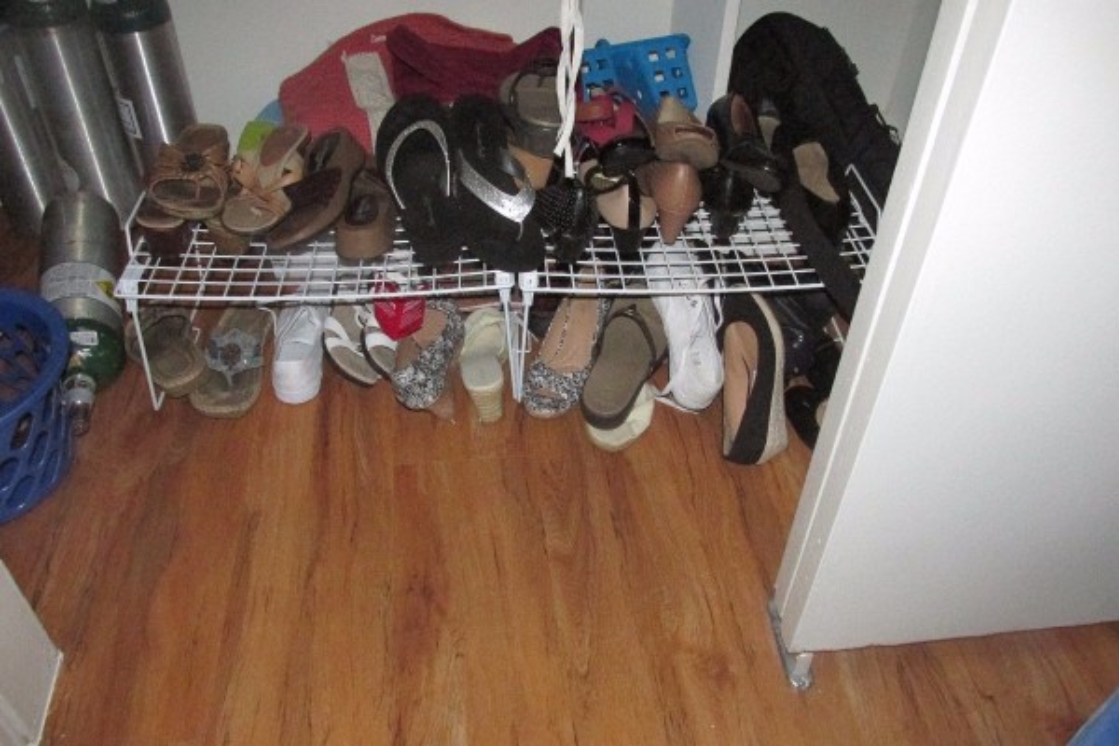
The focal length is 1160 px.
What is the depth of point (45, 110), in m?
1.835
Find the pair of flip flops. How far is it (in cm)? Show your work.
Position in the image: (459, 183)
Opposite edges: (400, 99), (523, 271)
Size in pixels = √((523 − 400)² + (271 − 99)²) = 211 px
True size ≈ 27.6 cm
Distance = focal length × true size / size in pixels = 1160 × 27.6 / 211 = 151.7 cm
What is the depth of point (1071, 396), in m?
1.138
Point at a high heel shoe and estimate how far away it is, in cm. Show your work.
Position in the image: (752, 381)
Opposite edges: (746, 293), (756, 463)
Size in pixels = √((756 − 746)² + (463 − 293)²) = 170 px
True size ≈ 23.3 cm
Distance = focal length × true size / size in pixels = 1160 × 23.3 / 170 = 159.0 cm
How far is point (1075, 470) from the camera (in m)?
1.207
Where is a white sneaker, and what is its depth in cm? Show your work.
Position in the image: (685, 329)
Opposite edges: (670, 245), (700, 409)
Size in pixels = √((700 − 670)² + (409 − 245)²) = 167 px
True size ≈ 23.8 cm
Distance = focal length × true size / size in pixels = 1160 × 23.8 / 167 = 165.3 cm
